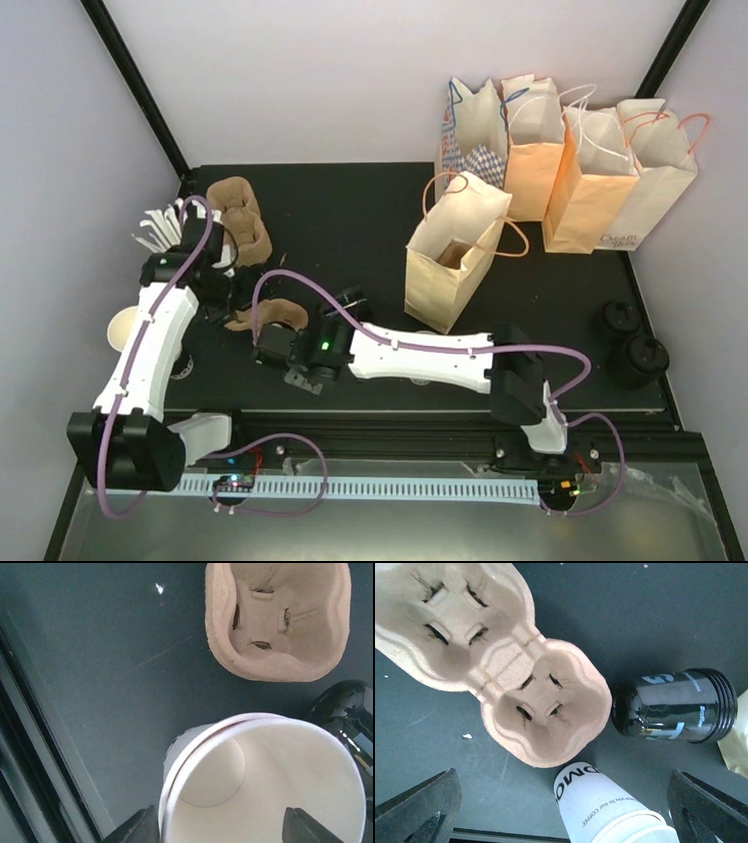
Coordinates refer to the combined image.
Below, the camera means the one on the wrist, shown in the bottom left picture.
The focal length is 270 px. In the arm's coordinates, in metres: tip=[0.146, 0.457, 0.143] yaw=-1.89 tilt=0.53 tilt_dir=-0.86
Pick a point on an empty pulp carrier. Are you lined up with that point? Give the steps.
Empty pulp carrier: pixel (277, 616)
Spot straight below the gripper: (172, 768)
Gap right in the picture: about 0.086 m
Gap up in the picture: about 0.126 m
Picture right, in the arm's axes = (cos(yaw), sin(yaw)) = (cos(-1.89), sin(-1.89)) = (-0.314, -0.949)
Picture up, in the arm's axes = (-sin(yaw), cos(yaw)) = (0.949, -0.314)
Move = gap right * picture right + gap up * picture up = 0.086 * (-0.314, -0.949) + 0.126 * (0.949, -0.314) = (0.093, -0.121) m
Target = tip + move = (0.146, 0.457) + (0.093, -0.121) = (0.239, 0.336) m
Length of the move = sqrt(0.093^2 + (-0.121)^2) = 0.153 m
Lined up (within 0.02 m)? 0.153 >= 0.02, so no
